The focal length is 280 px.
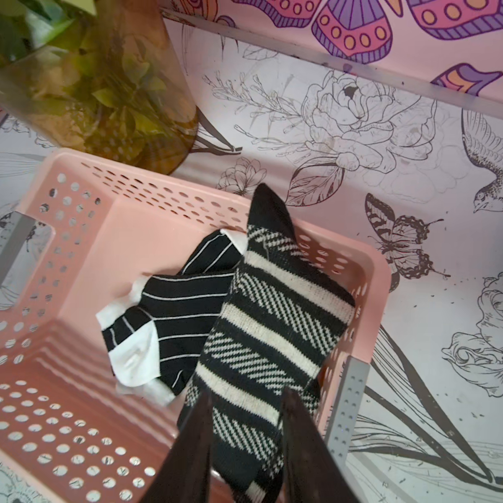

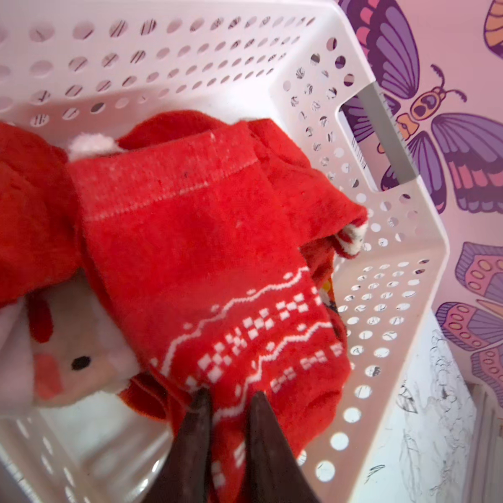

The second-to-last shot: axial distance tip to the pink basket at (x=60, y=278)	17.9 centimeters
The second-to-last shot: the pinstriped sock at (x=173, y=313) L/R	left
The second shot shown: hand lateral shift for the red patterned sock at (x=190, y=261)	left: 1.4 centimeters
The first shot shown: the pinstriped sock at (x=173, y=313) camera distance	25.7 centimeters
